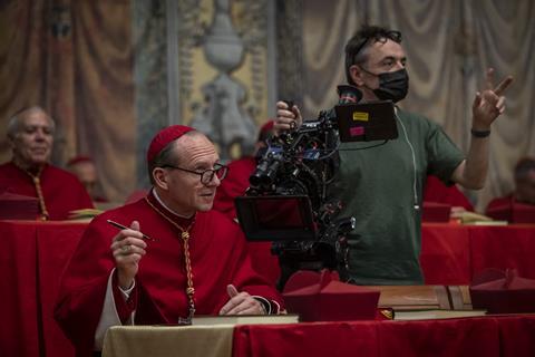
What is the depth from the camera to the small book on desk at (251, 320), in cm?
616.5
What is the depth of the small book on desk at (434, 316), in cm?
668.6
